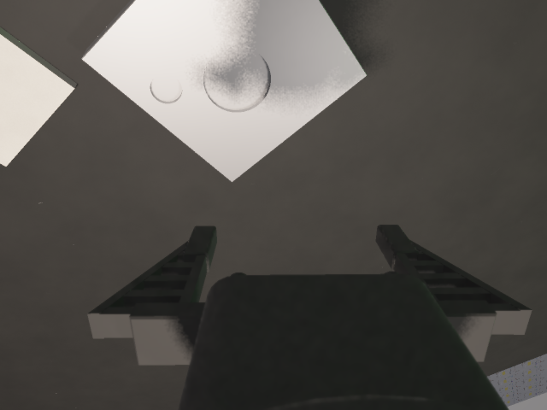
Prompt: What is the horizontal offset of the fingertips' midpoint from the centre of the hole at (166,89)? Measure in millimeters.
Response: 53 mm

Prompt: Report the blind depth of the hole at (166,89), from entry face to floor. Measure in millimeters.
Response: 3 mm

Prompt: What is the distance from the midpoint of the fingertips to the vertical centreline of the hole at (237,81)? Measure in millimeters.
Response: 6 mm

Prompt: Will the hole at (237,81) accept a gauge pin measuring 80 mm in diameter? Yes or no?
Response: No

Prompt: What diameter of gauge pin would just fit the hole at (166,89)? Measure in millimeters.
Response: 21 mm

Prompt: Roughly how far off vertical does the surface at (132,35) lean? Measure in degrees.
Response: 90°

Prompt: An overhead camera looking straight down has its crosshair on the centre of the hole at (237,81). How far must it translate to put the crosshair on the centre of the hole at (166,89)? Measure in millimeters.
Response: 48 mm

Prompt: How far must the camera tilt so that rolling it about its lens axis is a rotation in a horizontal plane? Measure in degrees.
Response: 42°

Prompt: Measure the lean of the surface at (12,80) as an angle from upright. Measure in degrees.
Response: 90°

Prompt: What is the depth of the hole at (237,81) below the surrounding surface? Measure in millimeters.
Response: 4 mm

